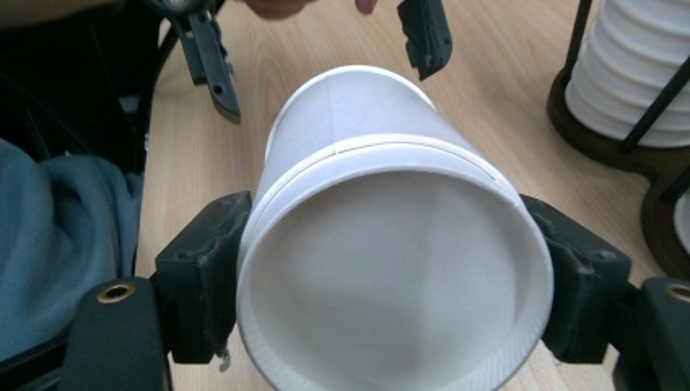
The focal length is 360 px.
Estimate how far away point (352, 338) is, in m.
0.075
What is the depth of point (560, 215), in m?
0.082
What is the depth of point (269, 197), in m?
0.068
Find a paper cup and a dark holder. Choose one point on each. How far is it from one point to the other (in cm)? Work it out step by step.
Paper cup: pixel (396, 281), depth ≈ 7.1 cm
Dark holder: pixel (663, 165), depth ≈ 20.1 cm
Offset in the image plane ≈ 17.6 cm
Depth offset = 20.1 - 7.1 = 13.0 cm
Distance = sqrt(offset in the image plane^2 + depth offset^2) = sqrt(17.6^2 + 13.0^2) = 21.9 cm
